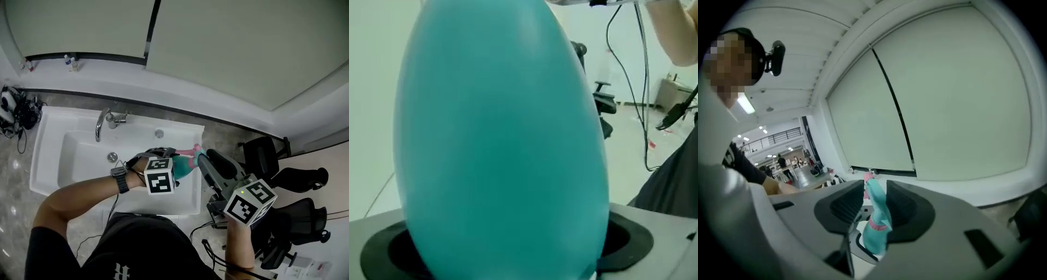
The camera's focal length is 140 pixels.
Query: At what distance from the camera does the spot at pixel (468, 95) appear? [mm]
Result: 62
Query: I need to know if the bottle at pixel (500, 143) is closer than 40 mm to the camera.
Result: No
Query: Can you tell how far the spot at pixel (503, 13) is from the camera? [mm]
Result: 61
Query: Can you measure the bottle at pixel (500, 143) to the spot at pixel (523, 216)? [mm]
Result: 38
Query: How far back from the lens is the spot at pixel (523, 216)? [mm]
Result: 68
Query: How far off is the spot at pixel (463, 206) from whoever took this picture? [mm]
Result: 66
